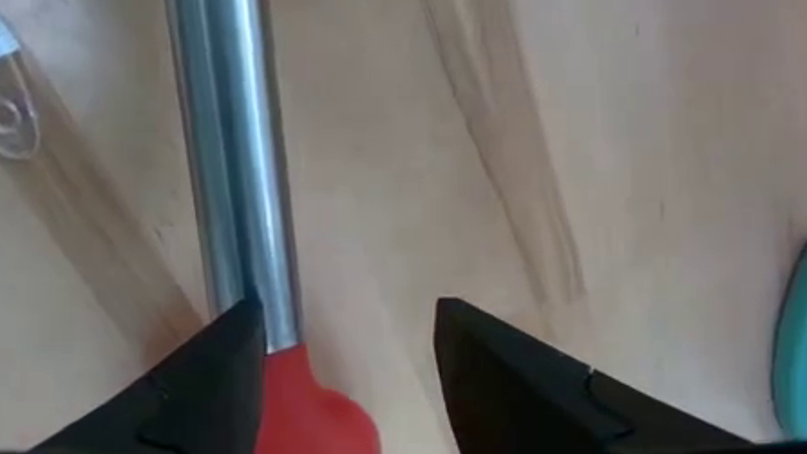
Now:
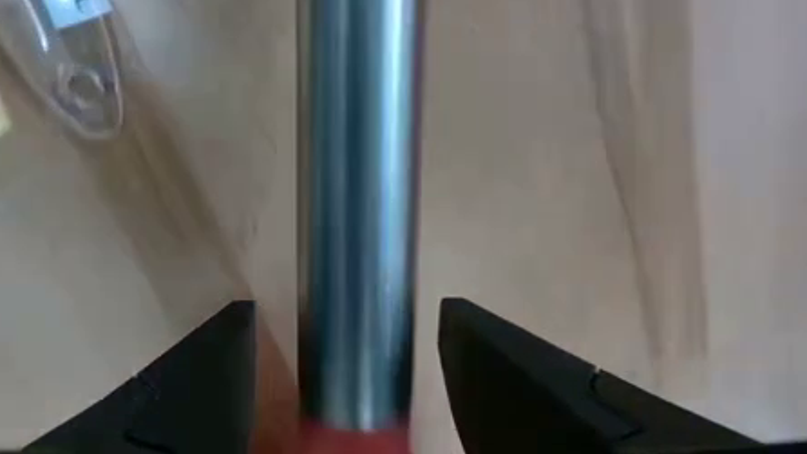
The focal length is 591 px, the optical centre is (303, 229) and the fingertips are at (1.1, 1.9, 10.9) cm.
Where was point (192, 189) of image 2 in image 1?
[111, 194]
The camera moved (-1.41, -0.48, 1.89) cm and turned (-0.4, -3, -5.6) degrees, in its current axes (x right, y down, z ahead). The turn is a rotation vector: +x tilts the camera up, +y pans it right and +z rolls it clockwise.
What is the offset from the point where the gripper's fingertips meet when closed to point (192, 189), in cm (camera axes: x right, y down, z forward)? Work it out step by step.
Match in image 1: (111, 194)
Lens distortion: small
Without the rotation = (111, 194) rotated by (0.4, 3, 5.6) degrees = (149, 174)
Disparity in x = 149 − 192 = -43 px
Pixels from centre = 149 − 303 = -154 px
Depth = (focal length × move right − pixels from centre × move ahead) ÷ disparity = (591 × (-1.41) − (-154) × 1.89) ÷ (-43) = (-833.31 − (-291.06)) ÷ (-43) = -542.25 ÷ (-43) = 12.6 cm
Right of the camera = (x − centre x) × depth ÷ focal length = (192 − 303) × 12.6 ÷ 591 = -2.4 cm
Down from the camera = (y − centre y) × depth ÷ focal length = (189 − 229) × 12.6 ÷ 591 = -0.9 cm
From the fingertips = (right, down, depth) − fingertips = (-2.4, -0.9, 12.6) − (1.1, 1.9, 10.9) = (-3.5, -2.8, 1.7) cm
Is that point where the fingertips would close? no
